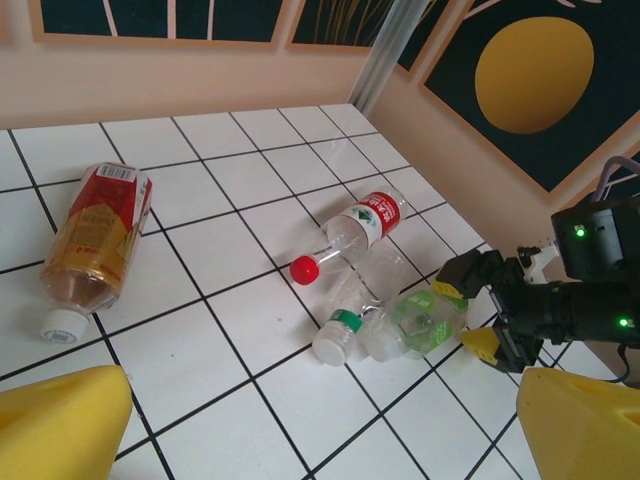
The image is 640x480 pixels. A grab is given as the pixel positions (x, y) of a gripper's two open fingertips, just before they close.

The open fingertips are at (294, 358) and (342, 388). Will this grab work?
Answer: No

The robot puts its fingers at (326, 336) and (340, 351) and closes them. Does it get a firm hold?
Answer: No

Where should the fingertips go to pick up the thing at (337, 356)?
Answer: [[313, 323], [358, 359]]

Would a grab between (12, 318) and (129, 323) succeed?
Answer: No

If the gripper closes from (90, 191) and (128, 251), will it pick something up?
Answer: No

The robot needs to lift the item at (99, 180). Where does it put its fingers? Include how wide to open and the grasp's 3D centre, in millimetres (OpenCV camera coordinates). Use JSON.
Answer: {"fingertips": [[44, 239], [145, 258]], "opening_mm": 88, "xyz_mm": [-210, 7, 372]}

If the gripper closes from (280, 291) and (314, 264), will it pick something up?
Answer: Yes

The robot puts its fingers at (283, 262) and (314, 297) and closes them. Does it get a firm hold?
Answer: Yes

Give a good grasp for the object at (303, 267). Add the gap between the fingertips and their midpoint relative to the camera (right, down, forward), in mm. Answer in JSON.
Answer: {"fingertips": [[288, 261], [310, 297]], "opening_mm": 53, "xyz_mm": [-22, 43, 465]}

